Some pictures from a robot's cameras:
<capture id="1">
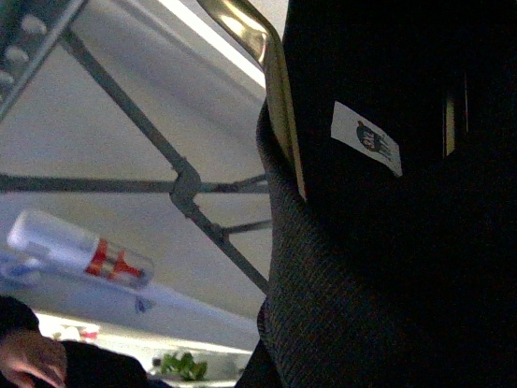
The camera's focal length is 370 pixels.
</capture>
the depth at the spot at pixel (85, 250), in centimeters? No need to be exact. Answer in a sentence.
The depth is 88 cm.

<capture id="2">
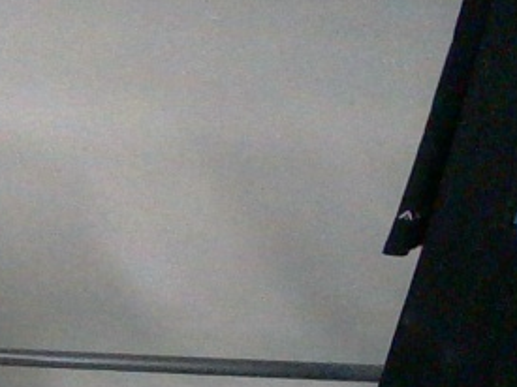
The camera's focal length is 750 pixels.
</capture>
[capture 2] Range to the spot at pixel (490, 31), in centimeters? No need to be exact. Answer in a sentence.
I'd say 67 cm.

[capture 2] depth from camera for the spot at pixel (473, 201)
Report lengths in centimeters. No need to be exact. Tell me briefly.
Close to 72 cm.

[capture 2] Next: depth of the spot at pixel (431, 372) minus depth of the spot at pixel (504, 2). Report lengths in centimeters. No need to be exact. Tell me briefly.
Roughly 11 cm farther from the camera.

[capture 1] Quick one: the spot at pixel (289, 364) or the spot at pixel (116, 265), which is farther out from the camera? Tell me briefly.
The spot at pixel (116, 265).

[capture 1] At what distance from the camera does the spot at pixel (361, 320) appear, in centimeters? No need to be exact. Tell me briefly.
6 cm, roughly.

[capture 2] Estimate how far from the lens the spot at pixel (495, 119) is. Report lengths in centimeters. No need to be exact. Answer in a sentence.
It's about 68 cm away.

